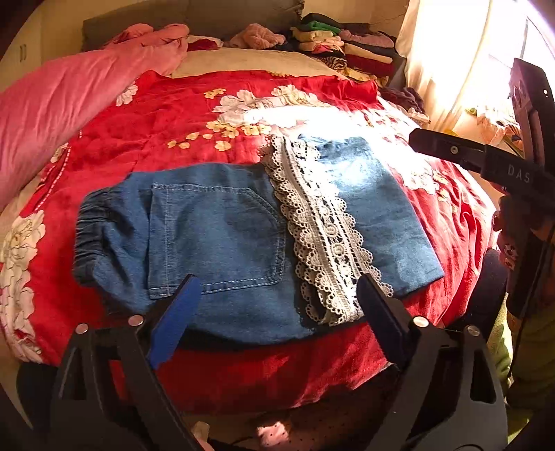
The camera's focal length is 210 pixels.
Operator: Of the point at x=279, y=147 and the point at x=165, y=213, which is a longer way from the camera? Answer in JSON.
Robot: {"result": "point at x=279, y=147"}
Operator: Of the point at x=416, y=73 and the point at x=451, y=189, which is a longer way from the camera? Answer in JSON.
Robot: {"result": "point at x=416, y=73"}
Operator: Of the point at x=312, y=110 and the point at x=356, y=258, which is a longer way from the camera? Answer in JSON.
Robot: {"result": "point at x=312, y=110"}
